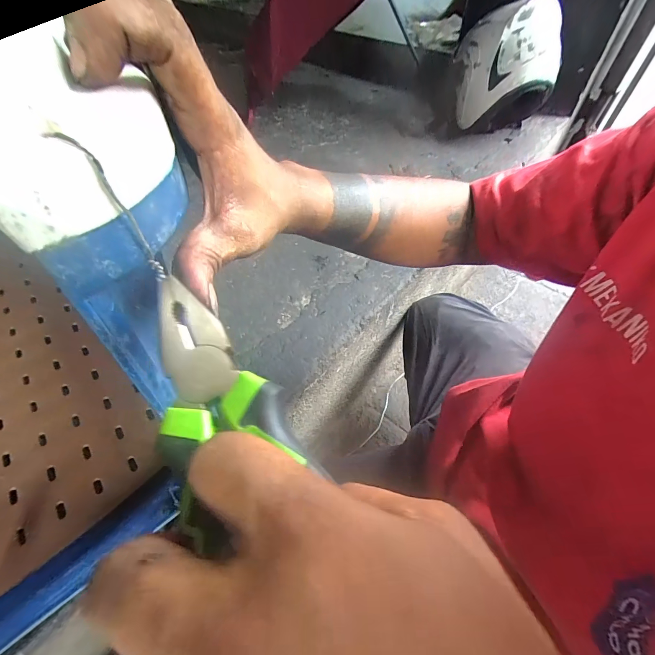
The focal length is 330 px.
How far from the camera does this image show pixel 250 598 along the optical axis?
66 millimetres

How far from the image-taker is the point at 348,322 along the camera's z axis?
526 millimetres

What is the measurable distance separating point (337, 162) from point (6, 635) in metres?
0.929

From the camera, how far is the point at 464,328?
1.820 ft

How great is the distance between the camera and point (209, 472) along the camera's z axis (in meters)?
0.089

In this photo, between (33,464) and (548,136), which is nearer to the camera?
(33,464)

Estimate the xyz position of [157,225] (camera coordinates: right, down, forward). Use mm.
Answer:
(-72, -43, 141)

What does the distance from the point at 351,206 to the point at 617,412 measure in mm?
231

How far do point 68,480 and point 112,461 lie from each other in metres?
0.045

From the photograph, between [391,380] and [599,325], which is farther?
[391,380]

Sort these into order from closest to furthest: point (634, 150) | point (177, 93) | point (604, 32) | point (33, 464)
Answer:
point (177, 93) → point (634, 150) → point (33, 464) → point (604, 32)

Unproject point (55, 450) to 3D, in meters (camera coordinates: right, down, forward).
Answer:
(-0.312, 0.141, 0.380)

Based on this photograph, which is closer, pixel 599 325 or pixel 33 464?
pixel 599 325

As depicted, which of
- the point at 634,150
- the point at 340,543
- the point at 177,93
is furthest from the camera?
the point at 634,150

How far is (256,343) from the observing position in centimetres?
50.5

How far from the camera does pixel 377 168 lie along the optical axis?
838 mm

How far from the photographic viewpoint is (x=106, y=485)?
0.357 m

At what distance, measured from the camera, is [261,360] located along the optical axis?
485 millimetres

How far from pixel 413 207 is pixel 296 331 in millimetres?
283

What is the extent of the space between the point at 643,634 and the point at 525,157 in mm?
950

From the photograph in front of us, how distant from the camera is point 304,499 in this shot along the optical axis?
0.250 ft

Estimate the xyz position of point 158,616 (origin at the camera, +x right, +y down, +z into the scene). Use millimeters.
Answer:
(-36, 61, 70)

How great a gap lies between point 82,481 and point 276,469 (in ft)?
1.304
